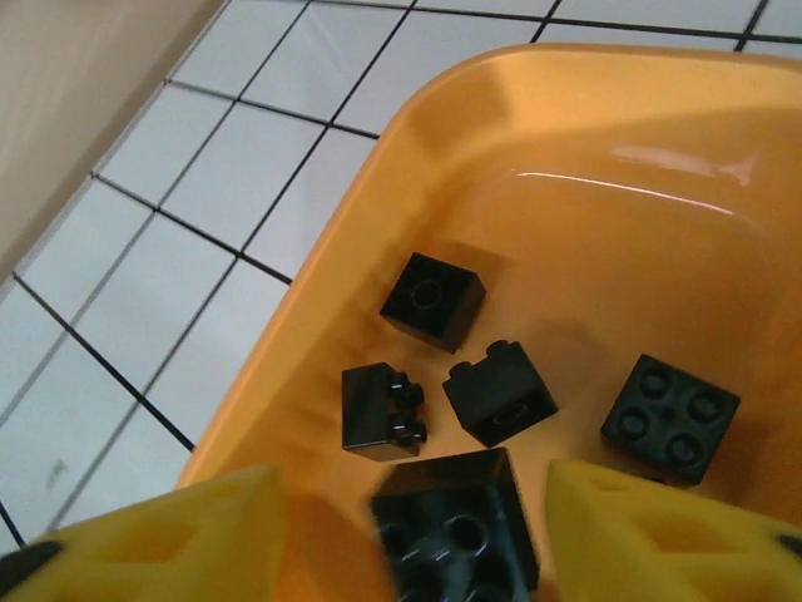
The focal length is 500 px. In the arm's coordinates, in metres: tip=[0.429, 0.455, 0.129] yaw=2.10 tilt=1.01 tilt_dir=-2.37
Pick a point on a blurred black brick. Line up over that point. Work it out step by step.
Blurred black brick: pixel (458, 533)
Going straight down, the gripper lands at: (436, 498)
Offset right in the image ≈ 0.002 m
Offset up in the image ≈ -0.006 m
Image right, in the arm's axes = (cos(yaw), sin(yaw)) = (cos(2.10), sin(2.10)) = (-0.505, 0.863)
Image up, in the arm's axes = (-sin(yaw), cos(yaw)) = (-0.863, -0.505)
Move = offset right × image right + offset up × image up = 0.002 × (-0.505, 0.863) + (-0.006) × (-0.863, -0.505) = (0.004, 0.005) m
Goal = tip + move = (0.429, 0.455) + (0.004, 0.005) = (0.433, 0.460) m
Length of the move = √(0.004² + 0.005²) = 0.006 m
Lined up before the move (within 0.02 m)? 0.006 < 0.02, so yes
